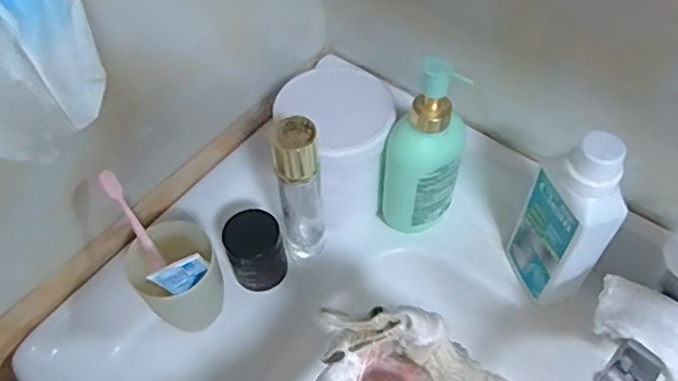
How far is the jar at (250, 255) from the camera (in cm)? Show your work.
Endpoints: (242, 210), (269, 289)
Real size: about 8.4 cm
Apparent size = sqrt((269 - 242)^2 + (289 - 210)^2) = 83 px
Focal length: about 600 px
Depth = focal length * real size / apparent size = 600 * 8.4 / 83 = 60.7 cm
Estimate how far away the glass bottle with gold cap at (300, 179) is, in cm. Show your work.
Endpoints: (291, 115), (303, 259)
Real size: about 13.6 cm
Apparent size = sqrt((303 - 291)^2 + (259 - 115)^2) = 144 px
Depth = focal length * real size / apparent size = 600 * 13.6 / 144 = 56.7 cm
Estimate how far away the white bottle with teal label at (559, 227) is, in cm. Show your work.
Endpoints: (609, 133), (538, 302)
Real size: about 16.3 cm
Apparent size = sqrt((609 - 538)^2 + (302 - 133)^2) = 183 px
Depth = focal length * real size / apparent size = 600 * 16.3 / 183 = 53.4 cm
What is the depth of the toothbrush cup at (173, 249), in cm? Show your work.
Endpoints: (184, 220), (184, 331)
Real size: about 10.8 cm
Apparent size = 331 - 220 = 111 px
Depth = focal length * real size / apparent size = 600 * 10.8 / 111 = 58.4 cm
